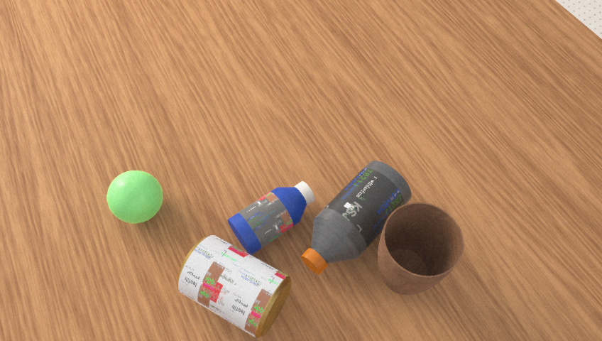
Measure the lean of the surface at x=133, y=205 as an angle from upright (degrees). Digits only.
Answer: 41
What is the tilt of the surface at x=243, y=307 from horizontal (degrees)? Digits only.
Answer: 35
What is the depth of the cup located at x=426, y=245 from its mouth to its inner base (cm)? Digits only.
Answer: 10.8
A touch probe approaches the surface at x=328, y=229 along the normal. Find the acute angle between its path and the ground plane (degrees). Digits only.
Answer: 51
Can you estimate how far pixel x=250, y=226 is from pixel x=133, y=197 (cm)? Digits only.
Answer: 14.5
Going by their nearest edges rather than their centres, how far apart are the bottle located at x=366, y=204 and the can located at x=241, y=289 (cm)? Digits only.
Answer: 2.7
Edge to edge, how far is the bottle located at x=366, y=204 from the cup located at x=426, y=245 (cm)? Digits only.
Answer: 1.0
